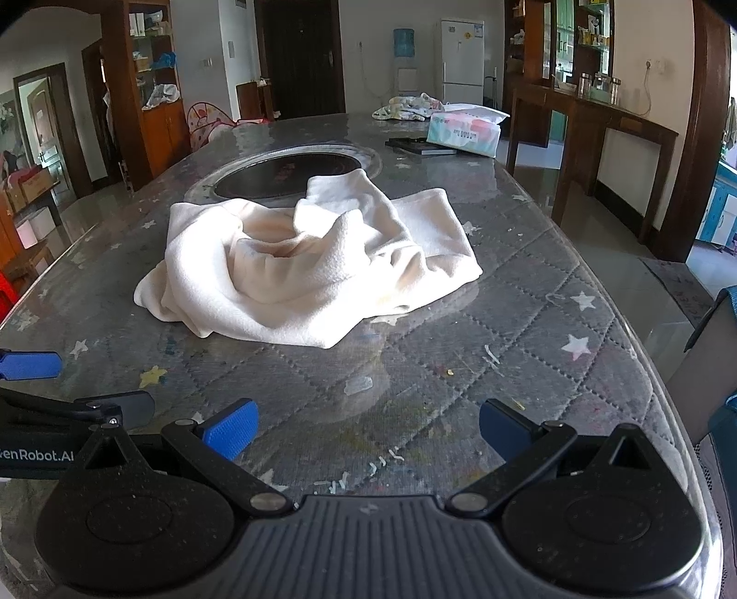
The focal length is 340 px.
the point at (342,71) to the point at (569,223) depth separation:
166.2cm
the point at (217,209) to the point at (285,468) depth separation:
7.0cm
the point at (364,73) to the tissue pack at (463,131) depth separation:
291.8cm
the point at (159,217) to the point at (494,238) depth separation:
10.4cm
